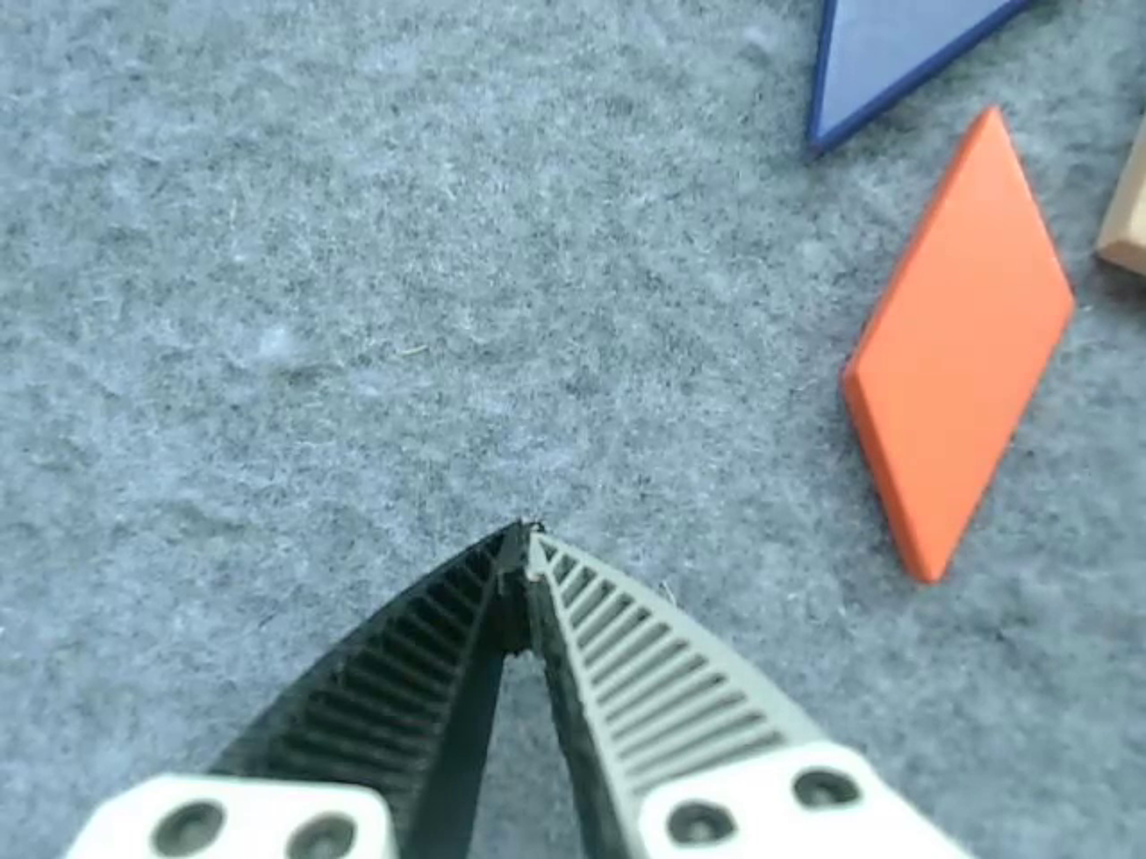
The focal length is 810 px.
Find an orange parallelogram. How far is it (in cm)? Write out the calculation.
Position in the image: (964, 330)
Endpoints: (879, 304), (1036, 383)
Apparent size = sqrt((1036 - 879)**2 + (383 - 304)**2) = 176 px
Physical size ~ 2.6 cm
Depth = focal length * physical size / apparent size = 810 * 2.6 / 176 = 12.0 cm
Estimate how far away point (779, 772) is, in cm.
7.5
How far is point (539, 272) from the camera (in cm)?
13.8
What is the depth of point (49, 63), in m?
0.15
